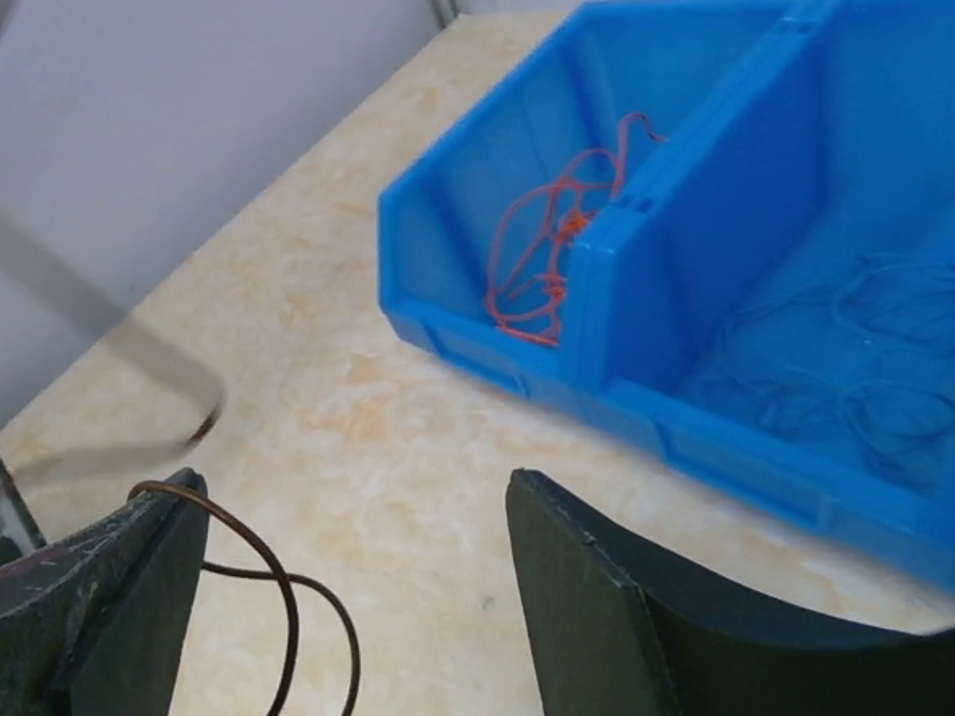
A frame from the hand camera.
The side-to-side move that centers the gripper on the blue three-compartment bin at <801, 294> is 23 cm right.
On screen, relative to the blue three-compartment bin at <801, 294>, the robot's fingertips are lower.
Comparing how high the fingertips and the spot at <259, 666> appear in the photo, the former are higher.
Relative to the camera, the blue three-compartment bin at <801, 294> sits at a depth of 37 cm.
